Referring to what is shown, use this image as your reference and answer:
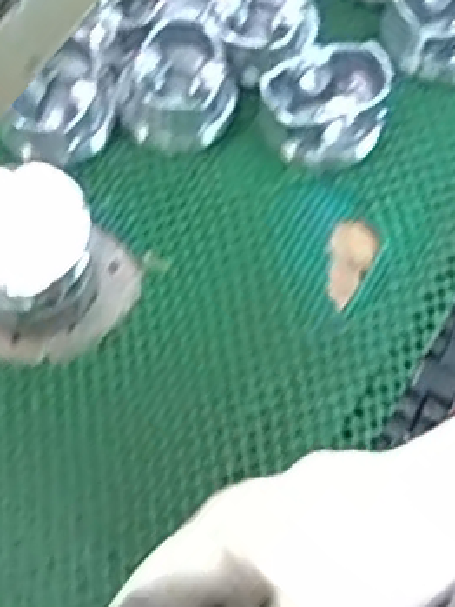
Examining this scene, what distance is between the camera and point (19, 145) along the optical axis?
657mm

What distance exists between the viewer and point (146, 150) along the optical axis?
0.674 metres

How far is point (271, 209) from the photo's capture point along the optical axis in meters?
0.659

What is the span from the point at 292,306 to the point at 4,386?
0.612 ft

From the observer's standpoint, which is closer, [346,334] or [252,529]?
[252,529]

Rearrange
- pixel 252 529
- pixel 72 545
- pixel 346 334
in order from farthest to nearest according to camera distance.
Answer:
pixel 346 334 > pixel 72 545 > pixel 252 529

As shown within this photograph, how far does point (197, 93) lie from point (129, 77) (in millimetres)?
53

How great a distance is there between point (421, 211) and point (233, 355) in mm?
165

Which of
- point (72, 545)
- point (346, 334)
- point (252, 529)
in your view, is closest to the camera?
point (252, 529)

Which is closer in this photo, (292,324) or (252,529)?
(252,529)

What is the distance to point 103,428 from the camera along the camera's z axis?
1.981 feet

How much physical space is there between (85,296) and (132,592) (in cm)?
31.4

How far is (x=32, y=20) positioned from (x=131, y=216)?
1.106 feet

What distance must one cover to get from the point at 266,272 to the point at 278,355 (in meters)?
0.055

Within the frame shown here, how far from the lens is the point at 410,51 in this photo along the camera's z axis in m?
0.700

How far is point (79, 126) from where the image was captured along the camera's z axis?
2.122 ft

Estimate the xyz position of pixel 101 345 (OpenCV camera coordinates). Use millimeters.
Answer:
(-78, 26, 619)

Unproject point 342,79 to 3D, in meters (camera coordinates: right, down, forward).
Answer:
(0.077, -0.152, 0.684)

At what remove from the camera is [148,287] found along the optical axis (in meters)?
0.638

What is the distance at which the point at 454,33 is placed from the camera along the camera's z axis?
0.684 m

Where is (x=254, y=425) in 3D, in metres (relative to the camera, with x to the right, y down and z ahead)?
(0.015, 0.072, 0.608)

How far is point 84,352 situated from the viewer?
0.619 m
